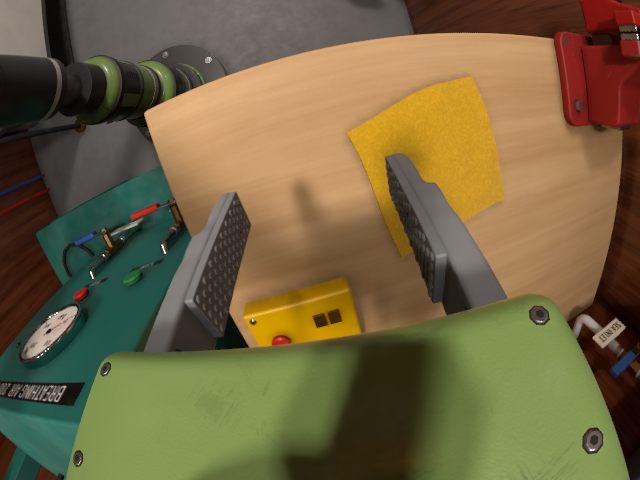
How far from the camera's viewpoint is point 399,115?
243 mm

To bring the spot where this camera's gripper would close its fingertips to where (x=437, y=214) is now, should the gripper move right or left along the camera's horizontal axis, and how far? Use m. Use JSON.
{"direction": "right", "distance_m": 0.040}

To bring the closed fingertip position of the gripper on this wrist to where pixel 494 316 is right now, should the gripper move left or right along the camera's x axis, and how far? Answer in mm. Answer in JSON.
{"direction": "right", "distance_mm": 34}

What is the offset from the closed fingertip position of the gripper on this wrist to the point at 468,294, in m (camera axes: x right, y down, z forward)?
(0.038, 0.040, -0.083)

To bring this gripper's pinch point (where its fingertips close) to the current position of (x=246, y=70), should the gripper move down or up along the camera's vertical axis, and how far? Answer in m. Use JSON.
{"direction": "up", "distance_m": 0.123}

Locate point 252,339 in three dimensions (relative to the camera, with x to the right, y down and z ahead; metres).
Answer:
(-0.085, 0.126, 0.341)

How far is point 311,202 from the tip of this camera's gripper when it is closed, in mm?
133

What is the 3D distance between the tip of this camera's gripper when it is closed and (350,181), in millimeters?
135

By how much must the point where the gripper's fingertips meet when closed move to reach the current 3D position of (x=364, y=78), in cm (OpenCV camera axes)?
(4.4, -12.0, 8.7)

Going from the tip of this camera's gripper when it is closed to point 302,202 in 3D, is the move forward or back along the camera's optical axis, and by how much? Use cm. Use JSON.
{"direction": "forward", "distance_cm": 13.1}

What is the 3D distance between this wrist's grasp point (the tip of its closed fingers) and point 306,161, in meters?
0.124

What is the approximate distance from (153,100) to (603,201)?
40.33 inches

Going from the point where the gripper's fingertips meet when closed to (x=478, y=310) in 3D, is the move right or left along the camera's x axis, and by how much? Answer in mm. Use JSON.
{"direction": "right", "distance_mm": 32}

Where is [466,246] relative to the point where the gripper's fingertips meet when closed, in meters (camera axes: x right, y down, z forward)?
(0.044, 0.029, -0.072)

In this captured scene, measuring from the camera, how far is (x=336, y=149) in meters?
0.257

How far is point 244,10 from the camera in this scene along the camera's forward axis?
2.725ft

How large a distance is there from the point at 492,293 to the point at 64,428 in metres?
0.264

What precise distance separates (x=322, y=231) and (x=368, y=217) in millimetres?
49

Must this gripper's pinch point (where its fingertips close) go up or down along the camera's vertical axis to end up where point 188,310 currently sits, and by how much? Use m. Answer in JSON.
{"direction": "down", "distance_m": 0.050}

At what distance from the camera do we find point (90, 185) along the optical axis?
1026 millimetres
